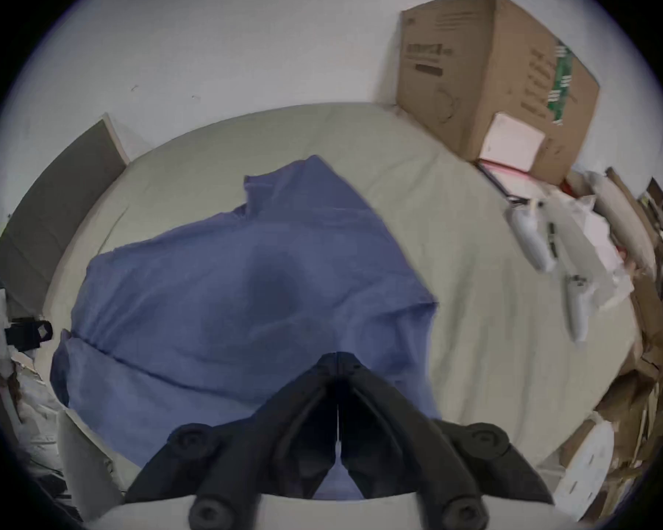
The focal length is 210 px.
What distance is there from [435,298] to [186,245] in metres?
0.346

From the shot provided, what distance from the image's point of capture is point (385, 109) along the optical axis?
689 mm

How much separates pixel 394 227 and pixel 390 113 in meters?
0.659

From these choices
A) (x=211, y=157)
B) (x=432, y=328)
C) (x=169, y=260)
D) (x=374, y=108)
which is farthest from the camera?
(x=374, y=108)

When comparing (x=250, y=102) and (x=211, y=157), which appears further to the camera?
(x=250, y=102)

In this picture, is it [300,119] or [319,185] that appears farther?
[300,119]

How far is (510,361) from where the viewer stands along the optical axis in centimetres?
16.2

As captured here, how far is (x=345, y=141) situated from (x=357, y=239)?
332 mm

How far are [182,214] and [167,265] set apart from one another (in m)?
0.131

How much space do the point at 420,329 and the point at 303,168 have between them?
338 millimetres

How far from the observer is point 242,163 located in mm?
416

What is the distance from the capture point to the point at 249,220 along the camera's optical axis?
0.279 metres

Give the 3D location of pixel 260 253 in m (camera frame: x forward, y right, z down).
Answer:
(0.245, -0.086, -0.014)

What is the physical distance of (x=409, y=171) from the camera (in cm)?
36.8

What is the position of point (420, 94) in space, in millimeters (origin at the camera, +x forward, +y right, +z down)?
(545, 316, -619)

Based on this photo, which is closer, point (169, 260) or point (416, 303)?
point (416, 303)

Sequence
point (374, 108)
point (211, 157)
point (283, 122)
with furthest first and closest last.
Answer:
point (374, 108), point (283, 122), point (211, 157)

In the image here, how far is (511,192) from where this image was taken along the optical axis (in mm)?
336

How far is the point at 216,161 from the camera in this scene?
44.2 cm

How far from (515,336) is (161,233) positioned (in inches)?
21.95

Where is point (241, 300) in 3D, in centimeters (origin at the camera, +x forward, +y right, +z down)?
(21.8, -10.1, 3.9)

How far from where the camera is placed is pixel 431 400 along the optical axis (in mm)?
153

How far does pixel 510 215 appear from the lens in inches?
11.88
